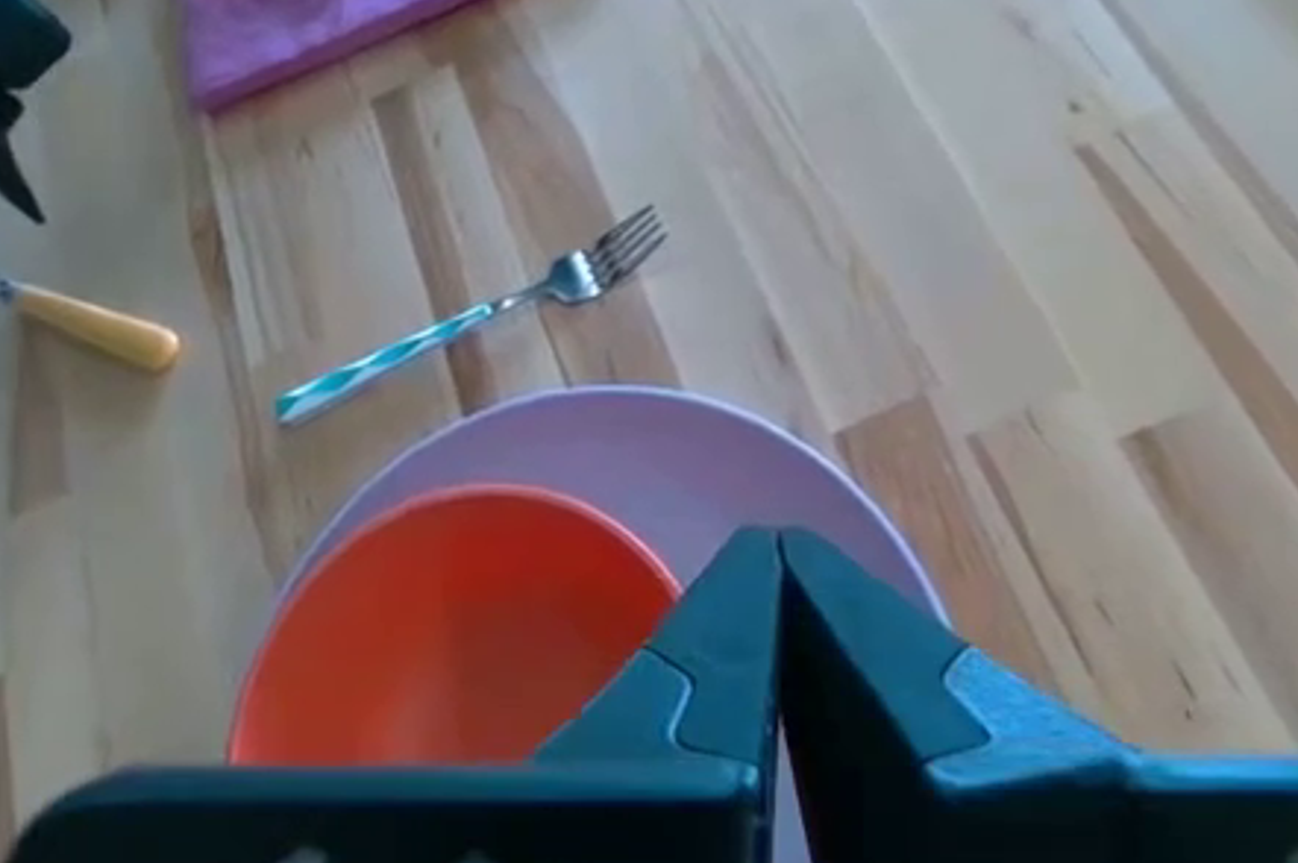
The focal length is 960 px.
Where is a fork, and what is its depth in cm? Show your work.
Pixel: (588, 271)
Edge pixels: (287, 425), (663, 231)
Apparent size = sqrt((663 - 287)^2 + (425 - 231)^2) = 423 px
Real size ≈ 18.3 cm
Depth = focal length * real size / apparent size = 960 * 18.3 / 423 = 41.5 cm
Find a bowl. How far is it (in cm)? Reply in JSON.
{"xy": [471, 617], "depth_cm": 33.5}
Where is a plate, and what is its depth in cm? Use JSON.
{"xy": [671, 459], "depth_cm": 35.3}
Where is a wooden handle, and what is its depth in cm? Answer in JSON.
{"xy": [110, 330], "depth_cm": 44.5}
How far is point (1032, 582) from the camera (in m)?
0.33
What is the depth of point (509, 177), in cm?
43.7
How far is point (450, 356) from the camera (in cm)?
41.0
